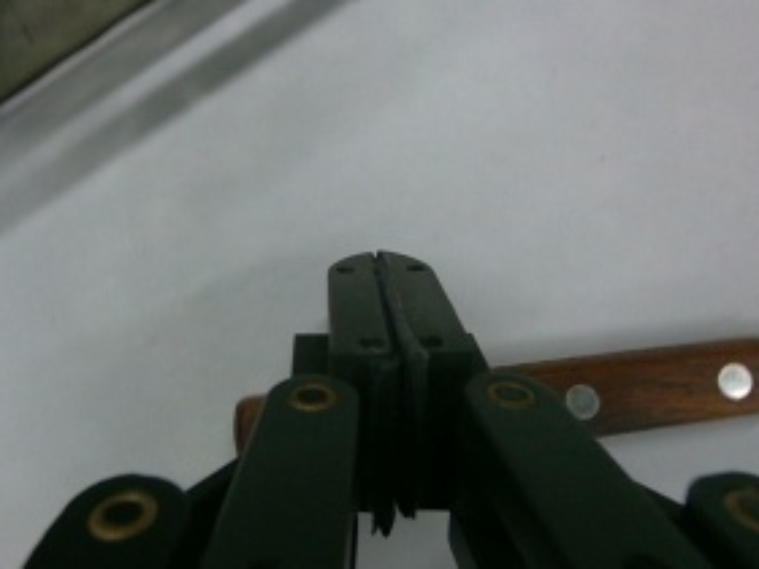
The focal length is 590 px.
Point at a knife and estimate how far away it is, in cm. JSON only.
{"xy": [657, 388], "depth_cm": 10.5}
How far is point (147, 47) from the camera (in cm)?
12.6
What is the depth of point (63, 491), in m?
0.112
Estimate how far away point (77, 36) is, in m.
0.122
